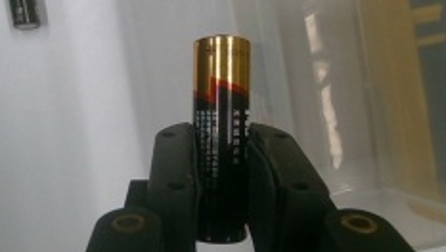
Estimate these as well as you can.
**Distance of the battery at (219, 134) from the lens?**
0.102 m

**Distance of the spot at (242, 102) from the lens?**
0.104 m

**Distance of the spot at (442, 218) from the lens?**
0.210 m

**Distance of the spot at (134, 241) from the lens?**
0.065 m

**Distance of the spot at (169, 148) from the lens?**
0.095 m

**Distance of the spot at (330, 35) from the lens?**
0.250 m

